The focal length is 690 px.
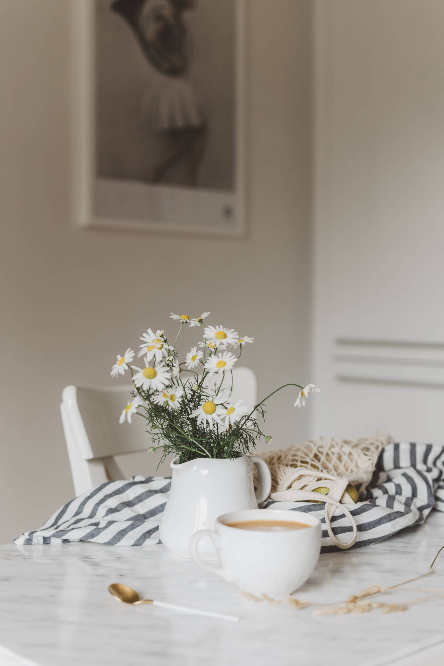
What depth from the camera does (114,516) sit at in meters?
0.86

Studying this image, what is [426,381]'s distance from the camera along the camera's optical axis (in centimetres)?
214

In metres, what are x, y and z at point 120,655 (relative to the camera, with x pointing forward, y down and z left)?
(0.52, 0.24, 0.08)

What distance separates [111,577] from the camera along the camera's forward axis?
2.29 feet

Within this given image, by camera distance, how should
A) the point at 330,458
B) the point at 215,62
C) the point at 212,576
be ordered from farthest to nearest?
the point at 215,62
the point at 330,458
the point at 212,576

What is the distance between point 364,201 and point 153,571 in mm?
1829

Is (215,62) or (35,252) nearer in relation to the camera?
(35,252)

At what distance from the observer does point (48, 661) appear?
1.67 ft

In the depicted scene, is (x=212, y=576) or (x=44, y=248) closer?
(x=212, y=576)

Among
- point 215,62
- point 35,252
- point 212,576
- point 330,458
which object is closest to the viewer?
point 212,576

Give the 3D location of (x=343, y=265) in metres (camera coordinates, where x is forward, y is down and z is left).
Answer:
(2.38, -0.23, -0.42)

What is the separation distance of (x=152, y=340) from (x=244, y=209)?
4.98 ft

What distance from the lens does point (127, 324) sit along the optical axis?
1957 mm

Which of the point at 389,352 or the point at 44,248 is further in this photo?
the point at 389,352

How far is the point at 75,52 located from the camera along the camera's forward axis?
5.97ft

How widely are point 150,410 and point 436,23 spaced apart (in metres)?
1.84

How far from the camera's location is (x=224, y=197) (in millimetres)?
2148

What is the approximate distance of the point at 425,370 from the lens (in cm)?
215

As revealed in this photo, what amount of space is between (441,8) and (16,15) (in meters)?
1.23

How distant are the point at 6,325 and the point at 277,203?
3.41ft

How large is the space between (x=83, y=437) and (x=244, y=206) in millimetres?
1301

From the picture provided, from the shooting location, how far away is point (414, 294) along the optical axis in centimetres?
217

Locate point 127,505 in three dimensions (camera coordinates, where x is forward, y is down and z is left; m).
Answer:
(0.89, 0.22, 0.12)
